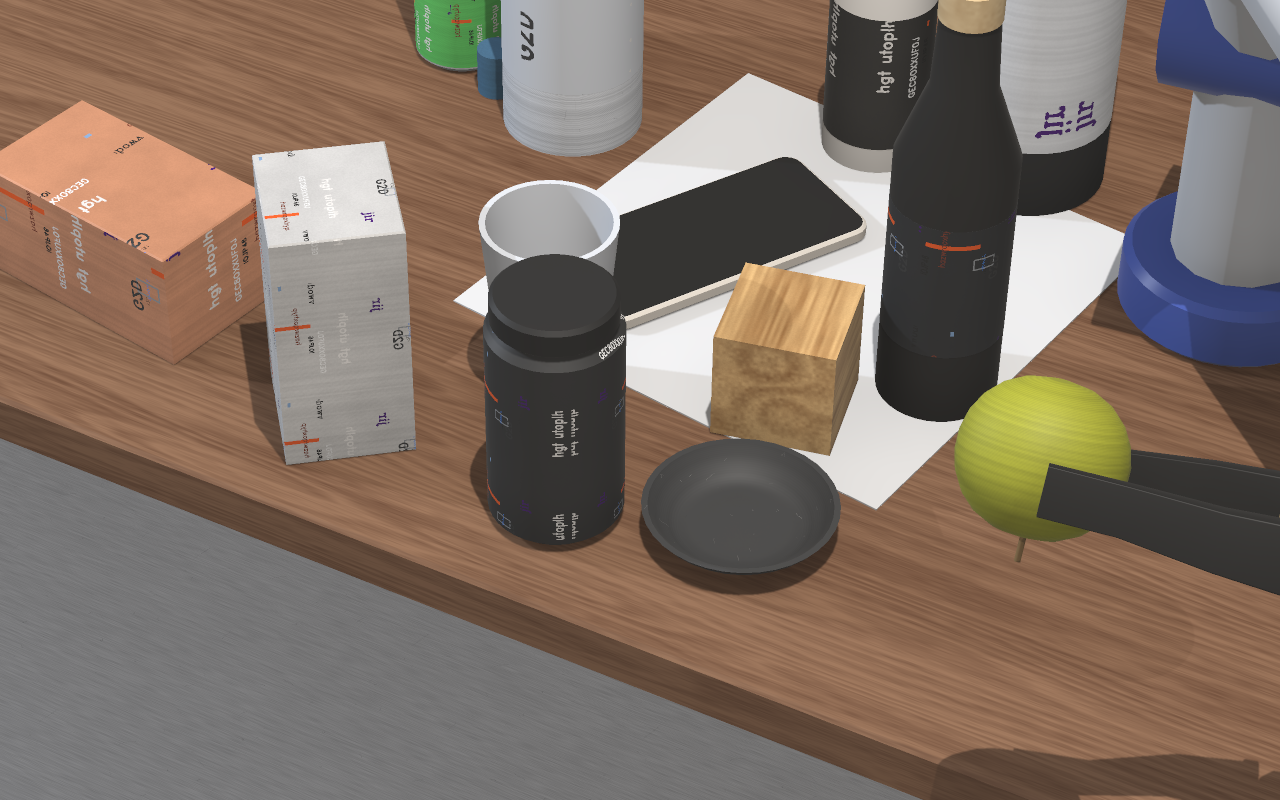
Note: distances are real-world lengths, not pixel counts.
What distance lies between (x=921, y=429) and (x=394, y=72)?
406 mm

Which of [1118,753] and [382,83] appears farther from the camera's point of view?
[382,83]

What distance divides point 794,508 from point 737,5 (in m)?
0.434

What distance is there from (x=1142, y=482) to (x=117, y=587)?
1563 millimetres

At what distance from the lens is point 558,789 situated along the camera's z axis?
242.6cm

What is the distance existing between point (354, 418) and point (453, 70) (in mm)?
328

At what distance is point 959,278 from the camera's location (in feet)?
4.715

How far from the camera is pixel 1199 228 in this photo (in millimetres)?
1512

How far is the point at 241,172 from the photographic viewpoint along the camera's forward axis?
164.5cm

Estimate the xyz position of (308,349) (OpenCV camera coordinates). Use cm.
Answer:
(-15.3, -2.3, 142.3)

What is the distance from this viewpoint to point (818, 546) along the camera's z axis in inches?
55.22

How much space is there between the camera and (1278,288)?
1520 millimetres

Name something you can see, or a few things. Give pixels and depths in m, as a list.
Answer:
- bottle (950,225): 1.418 m
- bowl (741,506): 1.442 m

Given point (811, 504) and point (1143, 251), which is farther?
point (1143, 251)

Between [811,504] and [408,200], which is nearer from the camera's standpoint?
[811,504]

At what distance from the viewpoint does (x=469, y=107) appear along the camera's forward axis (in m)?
1.693

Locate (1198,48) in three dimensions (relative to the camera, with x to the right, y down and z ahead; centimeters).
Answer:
(25.9, -16.3, 143.3)

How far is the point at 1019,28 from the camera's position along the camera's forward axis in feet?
5.082
